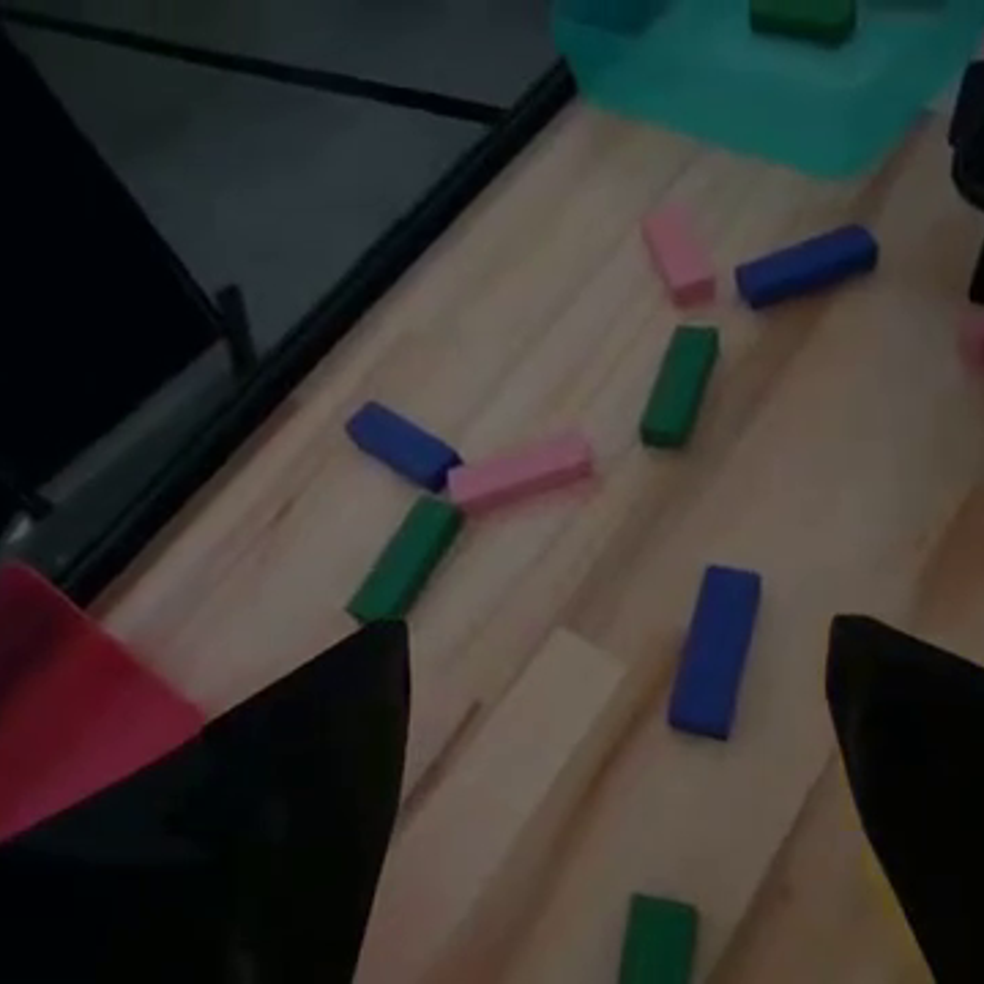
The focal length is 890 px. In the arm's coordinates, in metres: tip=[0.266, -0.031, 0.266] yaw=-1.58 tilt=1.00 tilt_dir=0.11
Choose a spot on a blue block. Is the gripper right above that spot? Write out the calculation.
Blue block: at (714, 649)
Spot straight below the gripper: below the image
Error right in the image ≈ 0.018 m
Error up in the image ≈ 0.129 m
Image right, in the arm's axes = (cos(yaw), sin(yaw)) = (cos(-1.58), sin(-1.58)) = (-0.009, -1.000)
Image up, in the arm's axes = (-sin(yaw), cos(yaw)) = (1.000, -0.009)
Move = error right × image right + error up × image up = 0.018 × (-0.009, -1.000) + 0.129 × (1.000, -0.009) = (0.129, -0.019) m
Target = tip + move = (0.266, -0.031) + (0.129, -0.019) = (0.395, -0.050) m
Length of the move = √(0.129² + (-0.019)²) = 0.130 m
Lined up (within 0.02 m)? 0.130 ≥ 0.02, so no
